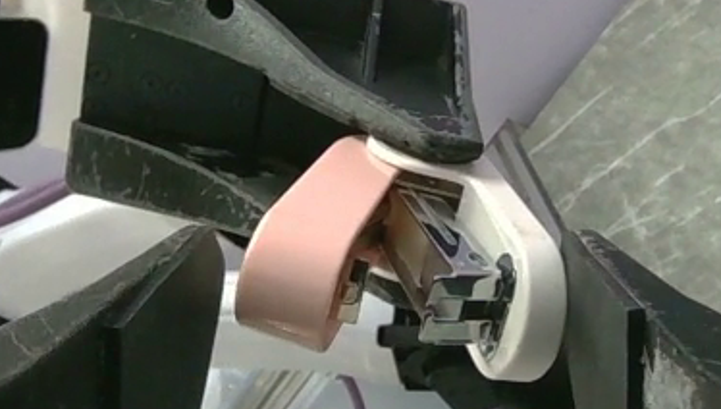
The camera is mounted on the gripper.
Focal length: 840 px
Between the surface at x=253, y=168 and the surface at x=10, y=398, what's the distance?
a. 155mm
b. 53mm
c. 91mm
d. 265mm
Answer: a
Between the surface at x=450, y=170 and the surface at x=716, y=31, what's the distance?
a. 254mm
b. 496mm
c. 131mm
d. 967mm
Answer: b
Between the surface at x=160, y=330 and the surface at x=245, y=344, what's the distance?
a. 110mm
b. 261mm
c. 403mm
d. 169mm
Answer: c
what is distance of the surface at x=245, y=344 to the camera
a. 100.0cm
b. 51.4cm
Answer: b
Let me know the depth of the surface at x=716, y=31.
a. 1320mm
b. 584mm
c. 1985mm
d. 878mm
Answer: b
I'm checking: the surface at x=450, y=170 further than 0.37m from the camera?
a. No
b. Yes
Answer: a
